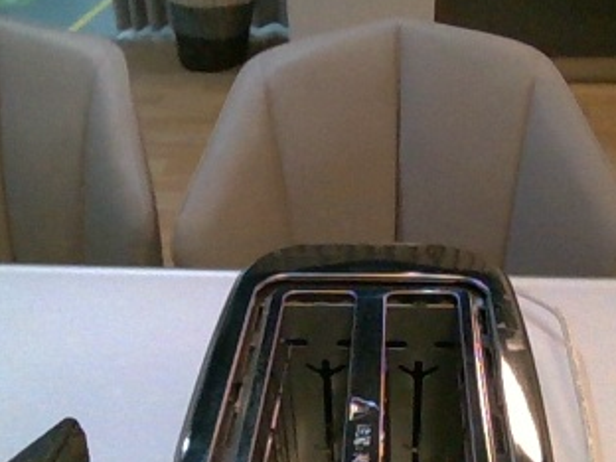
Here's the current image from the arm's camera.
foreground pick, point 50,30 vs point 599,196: point 599,196
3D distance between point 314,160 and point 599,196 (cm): 31.3
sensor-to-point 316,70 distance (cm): 89.1
